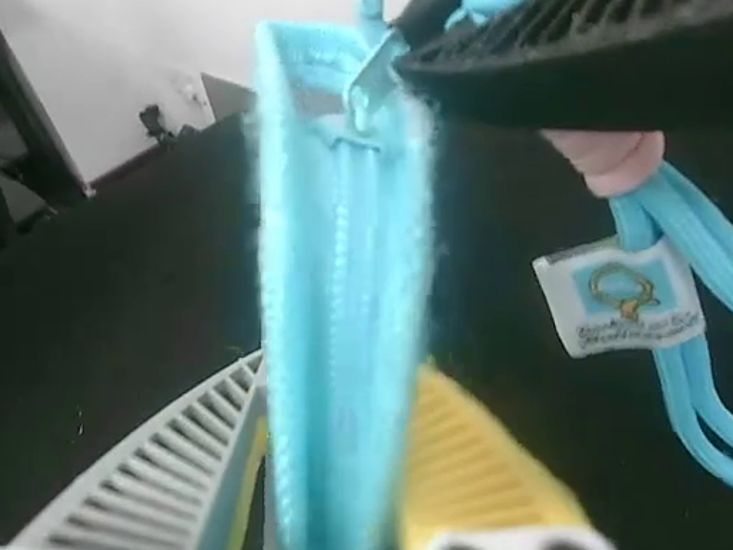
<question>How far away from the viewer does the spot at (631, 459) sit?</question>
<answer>28.8 cm</answer>
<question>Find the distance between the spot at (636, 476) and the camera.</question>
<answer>28.2 cm</answer>
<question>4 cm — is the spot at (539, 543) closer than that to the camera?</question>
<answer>No</answer>
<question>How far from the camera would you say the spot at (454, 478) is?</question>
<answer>9.6 cm</answer>
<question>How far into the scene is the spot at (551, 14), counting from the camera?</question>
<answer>12.0 cm</answer>
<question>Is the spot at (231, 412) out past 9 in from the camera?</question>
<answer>No</answer>
